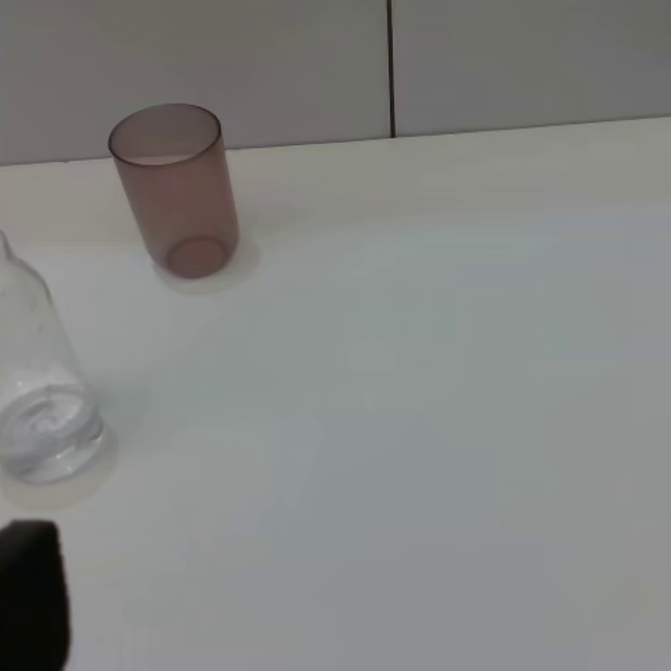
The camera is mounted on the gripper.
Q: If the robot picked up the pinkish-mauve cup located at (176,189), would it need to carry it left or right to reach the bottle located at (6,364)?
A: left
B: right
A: A
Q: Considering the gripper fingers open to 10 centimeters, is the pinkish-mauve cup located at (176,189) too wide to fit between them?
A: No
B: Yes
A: A
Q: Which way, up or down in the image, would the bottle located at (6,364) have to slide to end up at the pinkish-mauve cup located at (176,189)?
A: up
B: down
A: A
